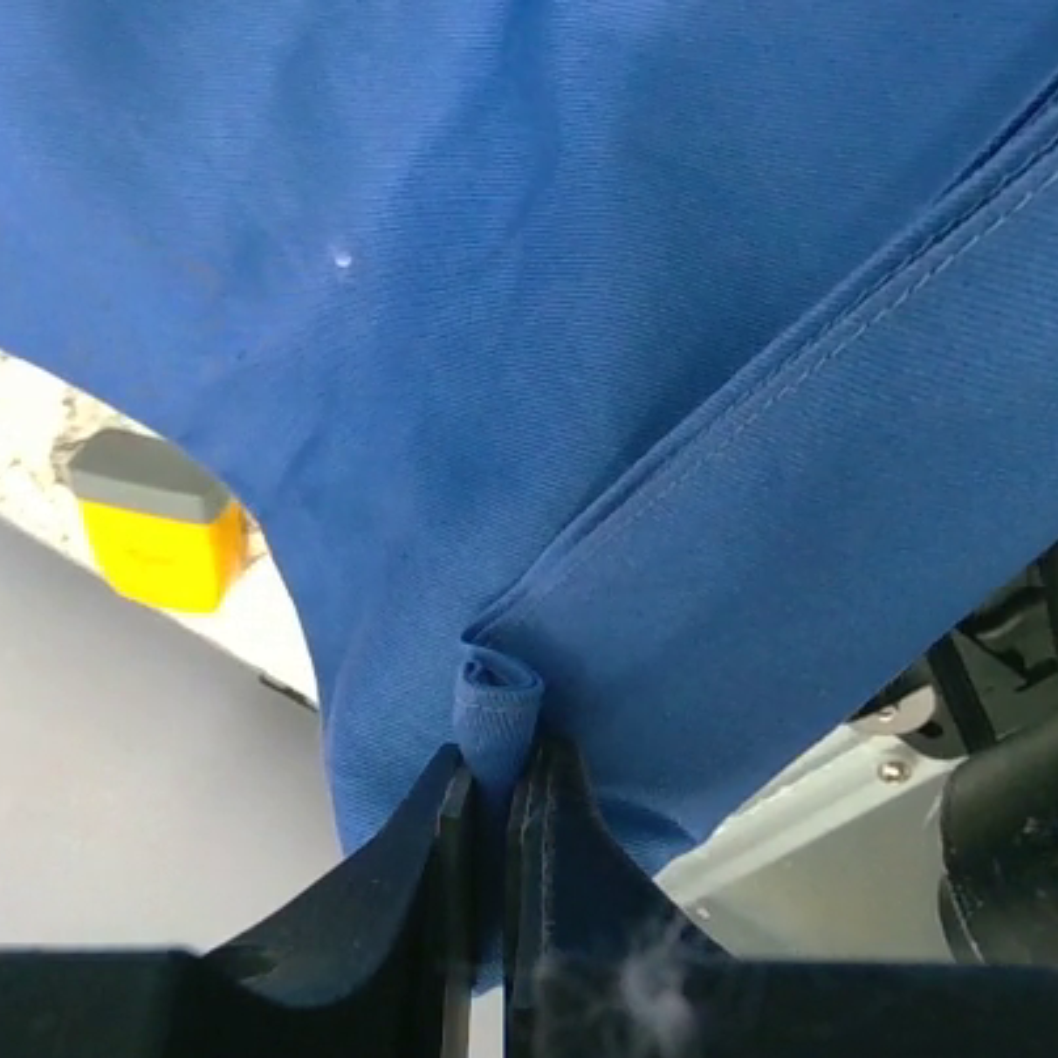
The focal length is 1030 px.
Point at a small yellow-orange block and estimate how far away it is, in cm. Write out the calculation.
Pixel: (158, 514)
Opposite edges: (71, 470), (236, 577)
Size in the image = √((236 − 71)² + (577 − 470)²) = 197 px
True size ≈ 5.5 cm
Depth = focal length × true size / size in the image = 1030 × 5.5 / 197 = 28.8 cm
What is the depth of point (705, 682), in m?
0.134
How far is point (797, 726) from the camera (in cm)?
14.2
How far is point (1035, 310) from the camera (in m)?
0.103
